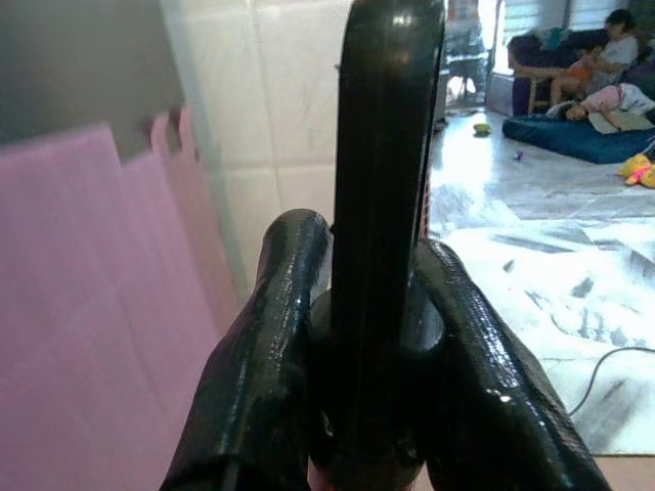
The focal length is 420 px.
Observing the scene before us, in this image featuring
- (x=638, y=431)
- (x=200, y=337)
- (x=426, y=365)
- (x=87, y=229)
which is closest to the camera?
(x=426, y=365)

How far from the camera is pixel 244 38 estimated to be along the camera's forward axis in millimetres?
572

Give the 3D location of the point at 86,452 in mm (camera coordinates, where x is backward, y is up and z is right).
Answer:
(-293, -146, -171)

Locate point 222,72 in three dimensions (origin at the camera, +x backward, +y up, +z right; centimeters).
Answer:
(-59.4, 24.4, -15.3)

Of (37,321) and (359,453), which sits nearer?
(359,453)

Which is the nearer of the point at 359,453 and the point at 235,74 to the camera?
the point at 359,453

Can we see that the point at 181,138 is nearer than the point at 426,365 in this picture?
No

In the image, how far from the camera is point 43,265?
0.908ft

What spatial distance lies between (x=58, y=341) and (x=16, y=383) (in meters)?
0.04

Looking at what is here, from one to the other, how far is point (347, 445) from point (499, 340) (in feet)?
0.10

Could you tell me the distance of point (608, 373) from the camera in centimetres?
114.4

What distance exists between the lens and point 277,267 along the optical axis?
0.08 meters

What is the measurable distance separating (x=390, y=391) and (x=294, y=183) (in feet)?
2.04

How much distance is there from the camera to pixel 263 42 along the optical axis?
57.3cm

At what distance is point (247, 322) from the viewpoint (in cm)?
6.4

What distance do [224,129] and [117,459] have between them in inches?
18.10

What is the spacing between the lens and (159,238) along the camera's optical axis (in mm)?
434

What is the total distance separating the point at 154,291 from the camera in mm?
411

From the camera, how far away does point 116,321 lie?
0.34 metres

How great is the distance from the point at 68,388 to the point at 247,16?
490 mm

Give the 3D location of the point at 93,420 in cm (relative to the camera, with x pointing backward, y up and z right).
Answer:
(-30.4, -12.8, -17.2)

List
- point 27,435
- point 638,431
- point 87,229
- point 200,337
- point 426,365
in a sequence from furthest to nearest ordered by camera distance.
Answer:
point 638,431 > point 200,337 > point 87,229 > point 27,435 > point 426,365

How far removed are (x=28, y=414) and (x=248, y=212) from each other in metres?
0.47
